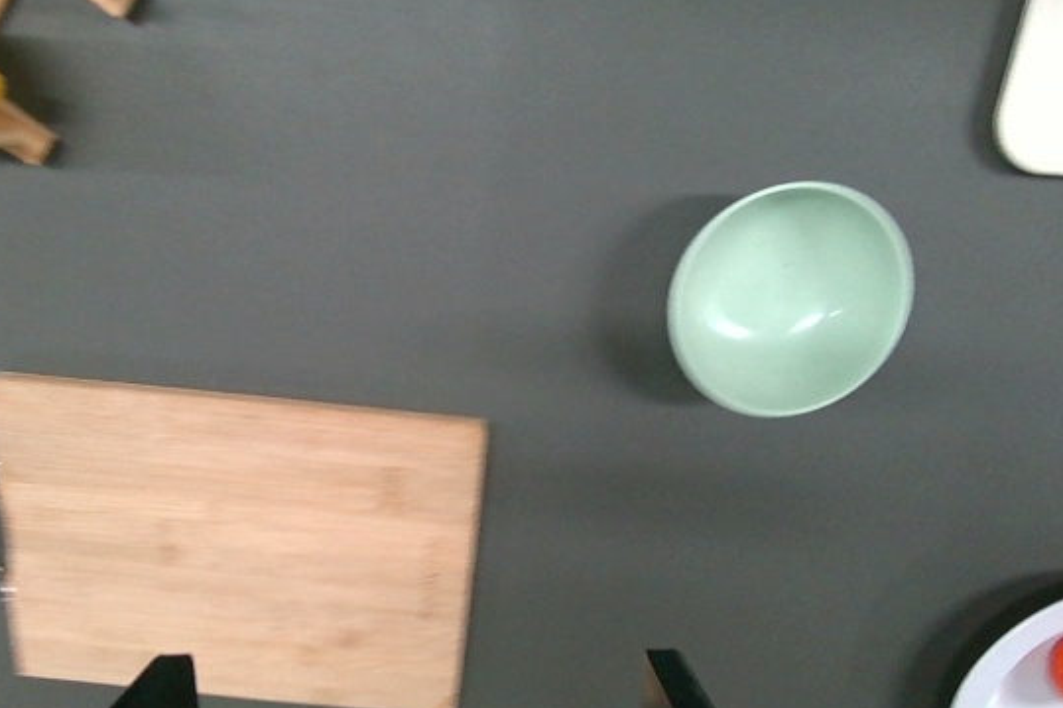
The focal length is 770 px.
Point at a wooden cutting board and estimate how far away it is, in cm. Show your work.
Pixel: (282, 541)
Edges: (3, 523), (473, 568)
Span in the image = √((473 − 3)² + (568 − 523)²) = 472 px
Actual span ≈ 33.2 cm
Depth = focal length × actual span ÷ span in the image = 770 × 33.2 ÷ 472 = 54.2 cm
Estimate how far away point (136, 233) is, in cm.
47.4
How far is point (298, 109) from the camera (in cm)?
45.0
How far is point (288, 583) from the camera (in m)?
0.542
